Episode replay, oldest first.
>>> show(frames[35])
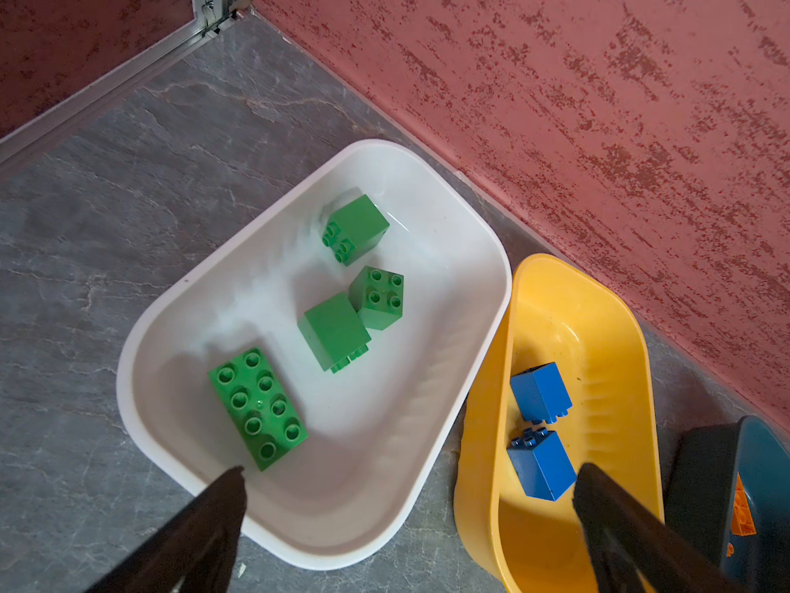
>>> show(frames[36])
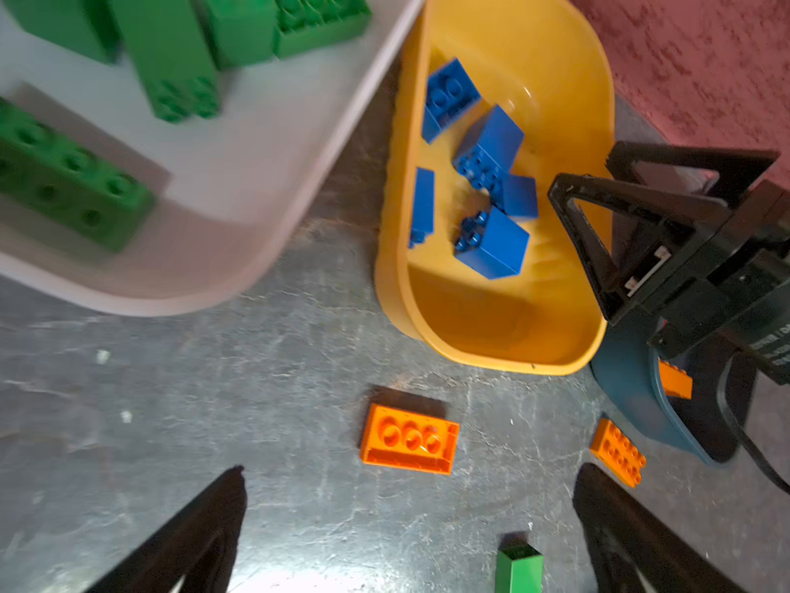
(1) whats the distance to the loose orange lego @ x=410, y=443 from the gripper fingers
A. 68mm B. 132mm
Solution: B.
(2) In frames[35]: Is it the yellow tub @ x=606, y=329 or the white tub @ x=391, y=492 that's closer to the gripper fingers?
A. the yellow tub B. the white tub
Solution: B.
